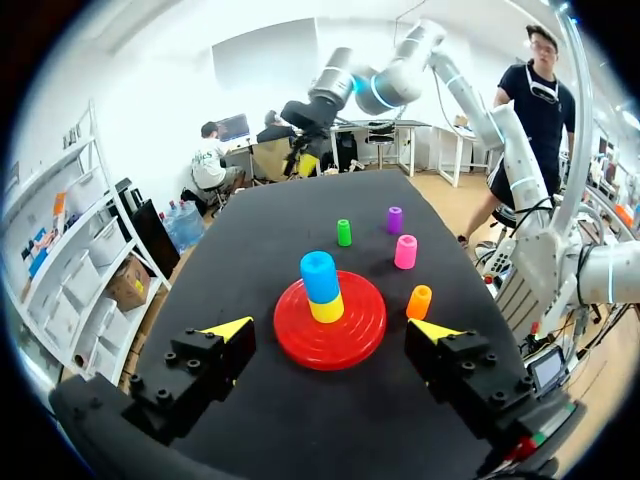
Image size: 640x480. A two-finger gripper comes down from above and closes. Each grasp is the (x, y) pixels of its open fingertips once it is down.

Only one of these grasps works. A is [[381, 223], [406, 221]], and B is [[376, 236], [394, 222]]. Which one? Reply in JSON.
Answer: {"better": "A", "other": "finger_hits_object"}

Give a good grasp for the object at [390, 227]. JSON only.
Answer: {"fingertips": [[383, 221], [405, 223]]}

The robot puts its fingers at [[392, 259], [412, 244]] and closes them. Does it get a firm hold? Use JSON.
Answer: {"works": true}

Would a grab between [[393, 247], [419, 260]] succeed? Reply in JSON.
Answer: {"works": true}

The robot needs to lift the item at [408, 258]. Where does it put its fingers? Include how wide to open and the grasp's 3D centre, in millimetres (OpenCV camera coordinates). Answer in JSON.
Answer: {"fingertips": [[390, 251], [421, 256]], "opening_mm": 58, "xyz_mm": [140, 17, 371]}

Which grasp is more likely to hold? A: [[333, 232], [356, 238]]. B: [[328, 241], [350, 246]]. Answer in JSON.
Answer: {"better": "A", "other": "misses"}

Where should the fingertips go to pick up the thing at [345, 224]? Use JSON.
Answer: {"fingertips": [[333, 236], [355, 234]]}

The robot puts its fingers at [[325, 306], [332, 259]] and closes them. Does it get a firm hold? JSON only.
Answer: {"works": true}

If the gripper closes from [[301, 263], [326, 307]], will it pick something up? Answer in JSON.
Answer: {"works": true}

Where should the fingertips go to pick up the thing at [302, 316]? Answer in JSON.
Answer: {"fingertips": [[292, 276], [347, 268]]}

